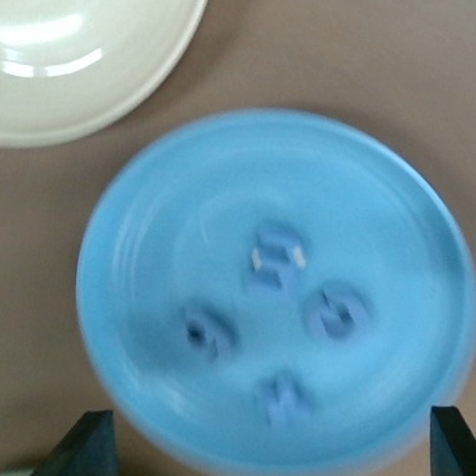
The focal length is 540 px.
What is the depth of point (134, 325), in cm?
28.8
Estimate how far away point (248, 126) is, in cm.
24.7
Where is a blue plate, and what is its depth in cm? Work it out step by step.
Position in the image: (278, 296)
Edges: (135, 158), (417, 439)
Apparent size = √((417 - 135)² + (439 - 158)²) = 398 px
Real size ≈ 20.3 cm
Depth = focal length × real size / apparent size = 540 × 20.3 / 398 = 27.5 cm
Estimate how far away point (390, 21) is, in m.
0.248
